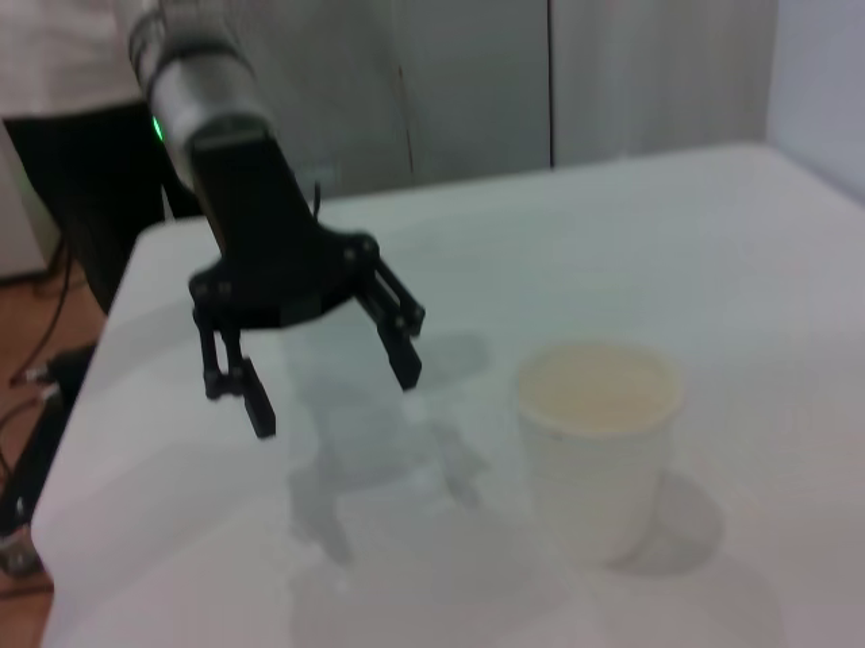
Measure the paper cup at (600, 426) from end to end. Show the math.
Physical span ≈ 10.4 cm
Edges: (600, 343), (600, 564)
Apparent span = 564 - 343 = 221 px
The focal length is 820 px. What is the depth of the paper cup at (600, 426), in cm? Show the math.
Distance = focal length × physical span / apparent span = 820 × 10.4 / 221 = 38.6 cm
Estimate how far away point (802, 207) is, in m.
0.705
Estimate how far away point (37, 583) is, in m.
1.311
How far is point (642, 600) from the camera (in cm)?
36.8
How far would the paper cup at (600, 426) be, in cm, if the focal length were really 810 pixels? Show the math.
Distance = focal length × physical span / apparent span = 810 × 10.4 / 221 = 38.1 cm
